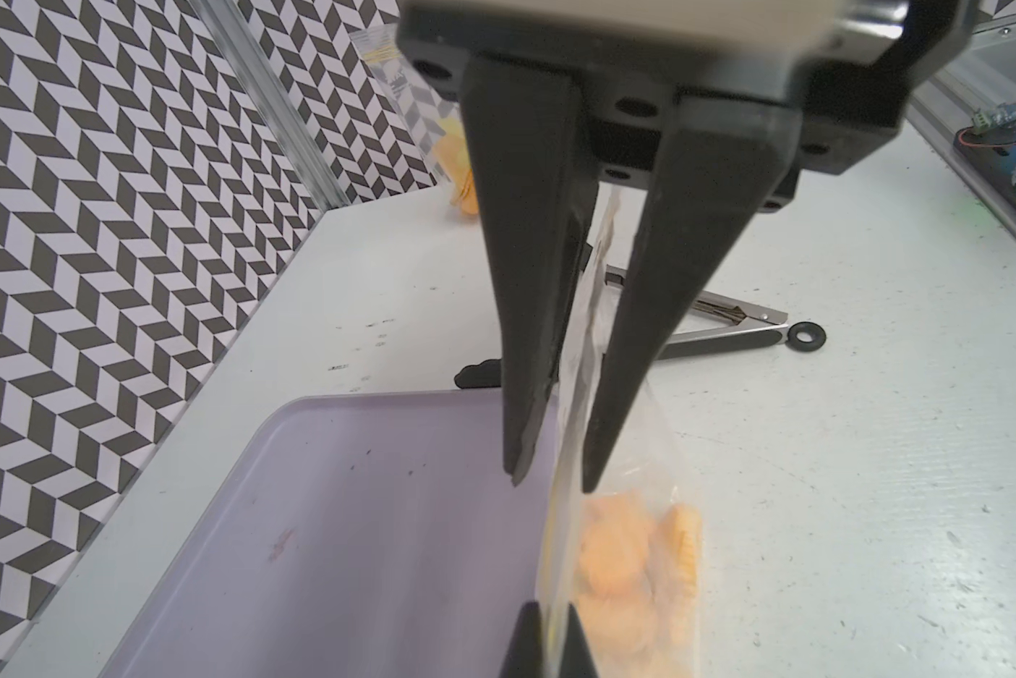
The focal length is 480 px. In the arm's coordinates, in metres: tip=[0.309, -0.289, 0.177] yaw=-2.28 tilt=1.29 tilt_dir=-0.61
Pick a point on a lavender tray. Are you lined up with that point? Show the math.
Lavender tray: pixel (319, 550)
Where the gripper would land, going straight down: below the picture
Error right in the picture ~ -0.192 m
Error up in the picture ~ 0.103 m
Picture right, in the arm's axes = (cos(yaw), sin(yaw)) = (cos(-2.28), sin(-2.28)) = (-0.651, -0.759)
Picture up, in the arm's axes = (-sin(yaw), cos(yaw)) = (0.759, -0.651)
Move = error right * picture right + error up * picture up = -0.192 * (-0.651, -0.759) + 0.103 * (0.759, -0.651) = (0.203, 0.079) m
New position = tip + move = (0.309, -0.289) + (0.203, 0.079) = (0.512, -0.210) m
Distance to move = sqrt(0.203**2 + 0.079**2) = 0.218 m
Lined up (within 0.02 m)? 0.218 >= 0.02, so no
